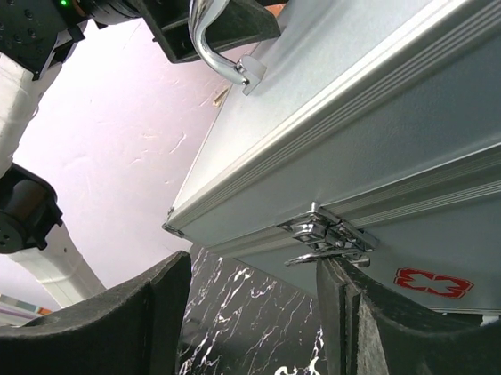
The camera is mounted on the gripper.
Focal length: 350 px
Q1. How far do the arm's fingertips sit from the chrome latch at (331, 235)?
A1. 1.4 in.

